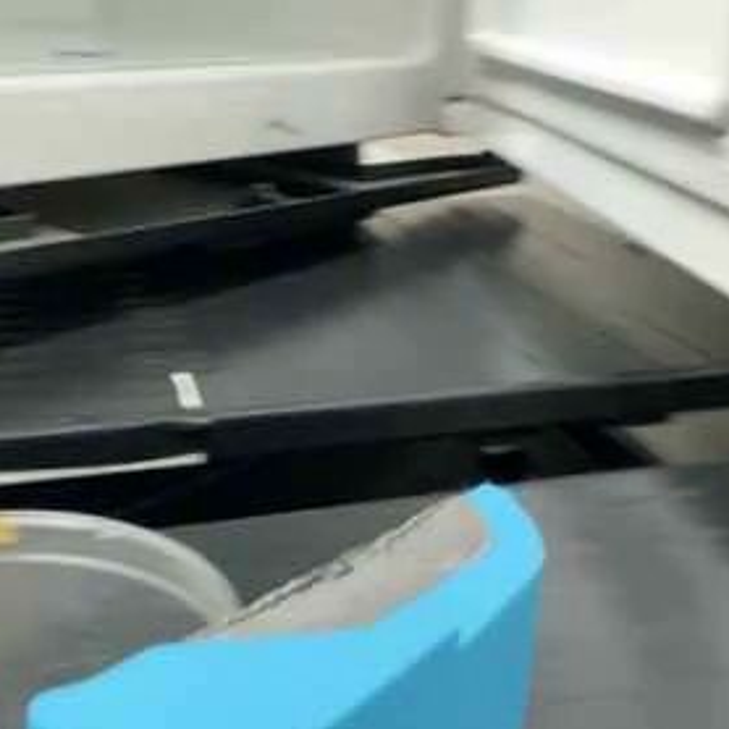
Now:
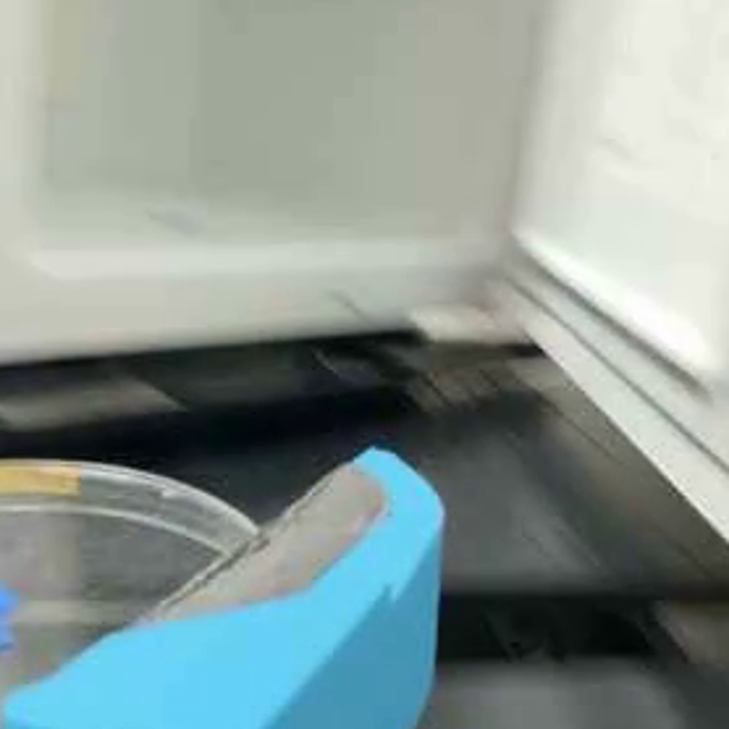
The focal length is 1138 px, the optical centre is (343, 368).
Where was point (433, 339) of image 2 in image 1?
[388, 164]
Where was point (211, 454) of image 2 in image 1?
[146, 305]
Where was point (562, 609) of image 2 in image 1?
[561, 419]
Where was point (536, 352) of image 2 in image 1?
[503, 171]
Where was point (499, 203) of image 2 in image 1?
[447, 6]
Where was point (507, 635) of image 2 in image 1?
[500, 455]
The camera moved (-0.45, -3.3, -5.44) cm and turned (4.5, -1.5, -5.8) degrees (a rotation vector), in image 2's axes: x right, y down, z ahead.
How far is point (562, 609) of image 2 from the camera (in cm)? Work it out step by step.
In image 1: (561, 419)
Lens distortion: small
Without the rotation = (561, 419) rotated by (-4.5, 1.5, 5.8) degrees = (583, 533)
Parallax in y = 533 - 609 = -76 px
Pixels from centre = 533 - 368 = 165 px
Depth = (focal length * move down - pixels from centre * move ahead) / parallax = (1138 * (-3.3) - 165 * (-5.44)) / (-76) = (-3755.4 - (-897.6)) / (-76) = -2857.8 / (-76) = 37.6 cm
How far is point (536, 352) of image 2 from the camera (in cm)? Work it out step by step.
In image 1: (503, 171)
Lens distortion: small
Without the rotation = (503, 171) rotated by (-4.5, 1.5, 5.8) degrees = (546, 280)
Parallax in y = 280 - 352 = -72 px
Pixels from centre = 280 - 368 = -88 px
Depth = (focal length * move down - pixels from centre * move ahead) / parallax = (1138 * (-3.3) - (-88) * (-5.44)) / (-72) = (-3755.4 - 478.72) / (-72) = -4234.12 / (-72) = 58.8 cm
